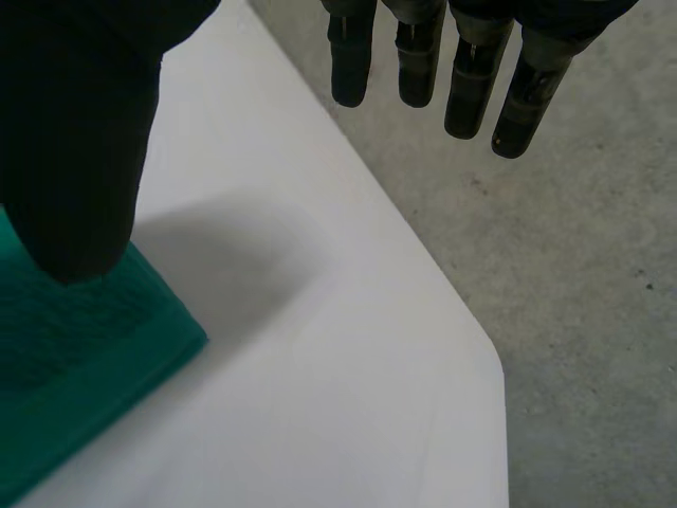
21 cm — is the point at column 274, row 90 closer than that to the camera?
no

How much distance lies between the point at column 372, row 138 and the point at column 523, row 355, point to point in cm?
Estimated: 38.1 cm.

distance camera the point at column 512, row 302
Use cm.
58.6 cm or so.

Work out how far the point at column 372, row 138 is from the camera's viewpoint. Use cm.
Approximately 57.7 cm.

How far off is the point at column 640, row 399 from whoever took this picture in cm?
It's 56.8 cm away.

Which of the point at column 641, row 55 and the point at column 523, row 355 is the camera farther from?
The point at column 523, row 355 sits farther back.

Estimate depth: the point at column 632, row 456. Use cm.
I'd estimate 59.7 cm.

